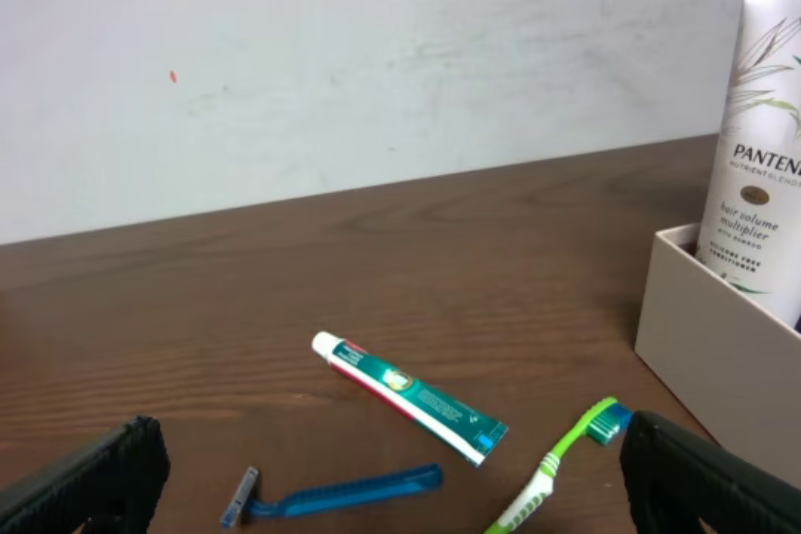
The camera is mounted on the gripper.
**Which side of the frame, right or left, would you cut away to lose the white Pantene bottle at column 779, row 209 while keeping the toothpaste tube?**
right

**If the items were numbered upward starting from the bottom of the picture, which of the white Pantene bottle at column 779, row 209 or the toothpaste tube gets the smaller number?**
the toothpaste tube

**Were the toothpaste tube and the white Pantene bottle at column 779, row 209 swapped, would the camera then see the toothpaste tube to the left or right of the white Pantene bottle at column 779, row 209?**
right

